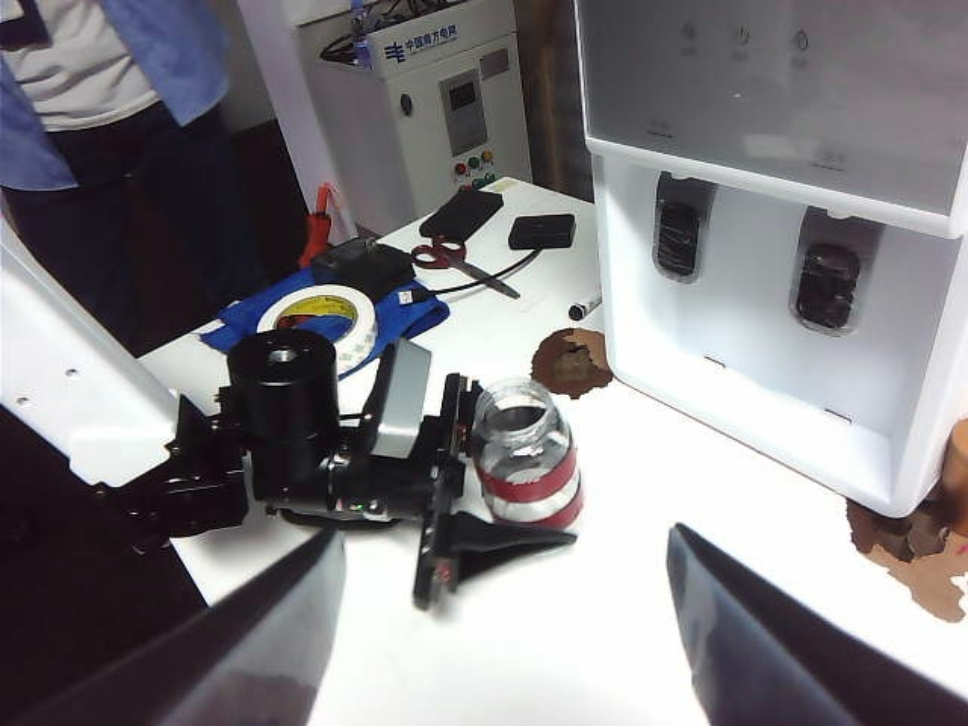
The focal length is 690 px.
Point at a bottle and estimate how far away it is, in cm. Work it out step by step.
Position in the image: (525, 462)
Endpoints: (510, 381), (537, 523)
Size in pixels = √((537 - 510)² + (523 - 381)²) = 145 px
Actual size ≈ 9.6 cm
Depth = focal length × actual size / size in pixels = 690 × 9.6 / 145 = 45.7 cm
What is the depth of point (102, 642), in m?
1.350
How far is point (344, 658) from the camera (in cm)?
43.9
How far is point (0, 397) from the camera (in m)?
0.377
